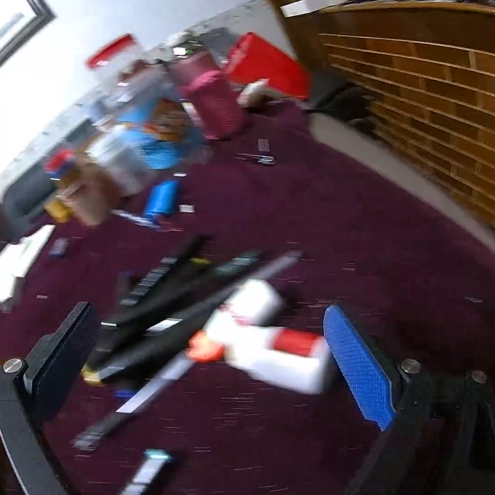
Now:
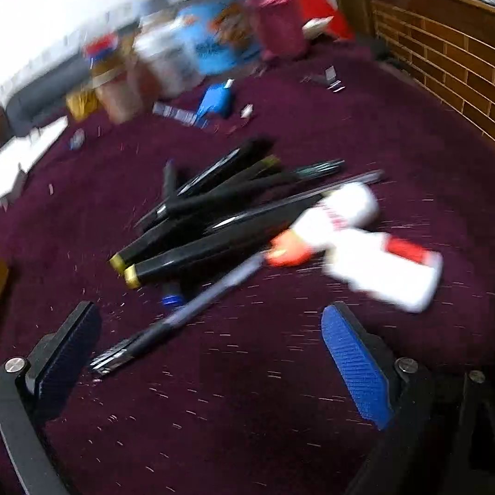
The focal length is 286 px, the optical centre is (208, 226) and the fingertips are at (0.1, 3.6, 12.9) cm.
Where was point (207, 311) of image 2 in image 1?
[152, 400]
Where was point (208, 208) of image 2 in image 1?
[148, 315]
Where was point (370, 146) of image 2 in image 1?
[295, 223]
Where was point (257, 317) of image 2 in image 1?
[190, 404]
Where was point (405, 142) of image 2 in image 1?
[327, 212]
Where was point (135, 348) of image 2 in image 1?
[105, 430]
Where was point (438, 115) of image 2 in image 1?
[358, 175]
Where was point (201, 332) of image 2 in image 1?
[149, 418]
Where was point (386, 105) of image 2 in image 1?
[311, 174]
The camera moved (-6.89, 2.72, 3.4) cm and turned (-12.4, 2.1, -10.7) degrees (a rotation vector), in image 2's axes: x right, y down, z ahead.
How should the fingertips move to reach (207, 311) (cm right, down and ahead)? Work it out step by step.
In image 1: (152, 400)
Lens distortion: too large to triangulate
Depth by eye ~ 17.5 cm
Right of the camera = (x - centre x) * depth / focal length = (207 - 208) * 17.5 / 286 = -0.1 cm
Down from the camera = (y - centre y) * depth / focal length = (311 - 226) * 17.5 / 286 = 5.2 cm
Offset = (right, down, depth) - fingertips = (-0.1, 5.2, 17.5) - (0.1, 3.6, 12.9) = (-0.2, 1.6, 4.6) cm
Between the fingers? no
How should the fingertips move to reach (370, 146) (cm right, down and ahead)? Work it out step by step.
In image 1: (295, 223)
Lens distortion: too large to triangulate
Depth by eye ~ 21.5 cm
Right of the camera ~ 14.3 cm
Down from the camera ~ -7.0 cm
Offset = (right, down, depth) - fingertips = (14.3, -7.0, 21.5) - (0.1, 3.6, 12.9) = (14.2, -10.6, 8.6) cm
Between the fingers? no
